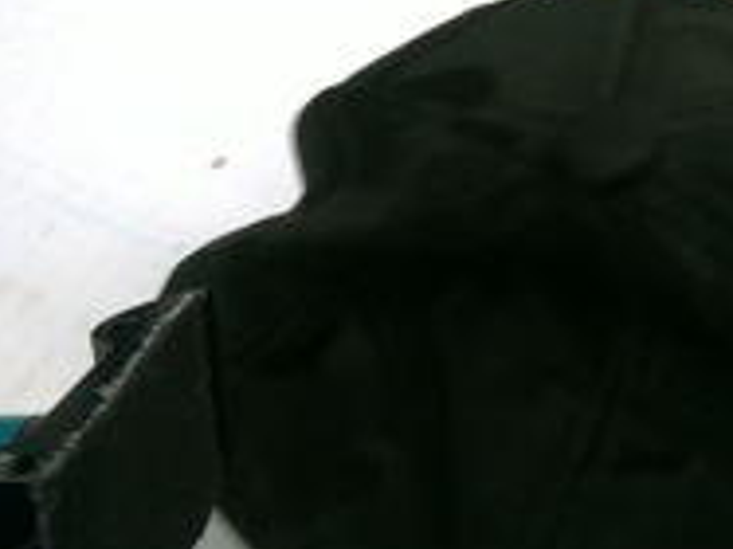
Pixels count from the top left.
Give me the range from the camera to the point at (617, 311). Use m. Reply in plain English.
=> Somewhere near 0.140 m.
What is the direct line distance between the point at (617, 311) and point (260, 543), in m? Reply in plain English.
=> Roughly 0.089 m in a straight line.
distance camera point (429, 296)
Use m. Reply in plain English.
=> The depth is 0.155 m.
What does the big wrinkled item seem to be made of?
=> It seems to be made of fabric.
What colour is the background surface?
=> The background surface is white.
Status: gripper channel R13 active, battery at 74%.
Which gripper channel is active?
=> The active gripper channel is R13.
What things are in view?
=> Dark cloth, a pale surface, a gripper finger
